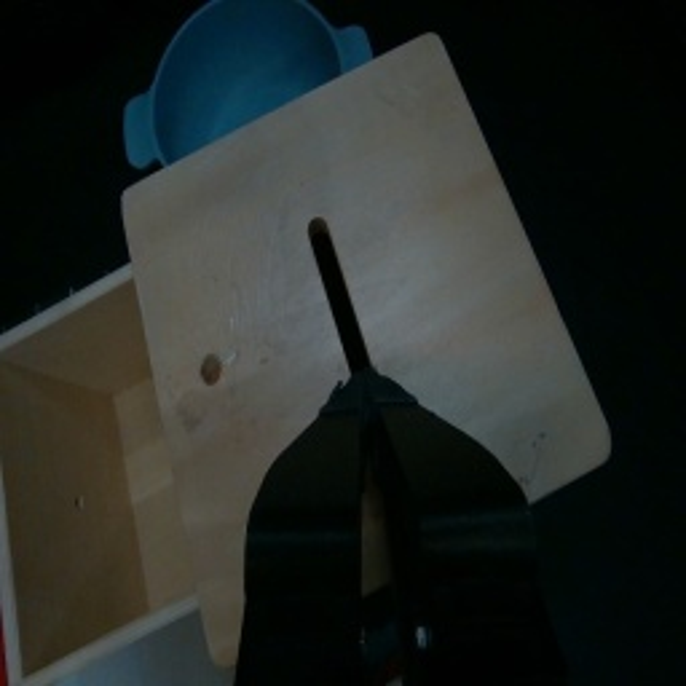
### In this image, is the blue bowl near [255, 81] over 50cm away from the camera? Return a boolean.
false

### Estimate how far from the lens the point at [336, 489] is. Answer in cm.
8.2cm

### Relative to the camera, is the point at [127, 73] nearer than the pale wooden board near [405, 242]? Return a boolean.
false

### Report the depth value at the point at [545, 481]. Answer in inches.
5.6in

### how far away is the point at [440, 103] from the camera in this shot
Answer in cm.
17.1cm

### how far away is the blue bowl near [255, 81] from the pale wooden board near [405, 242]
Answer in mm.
191mm

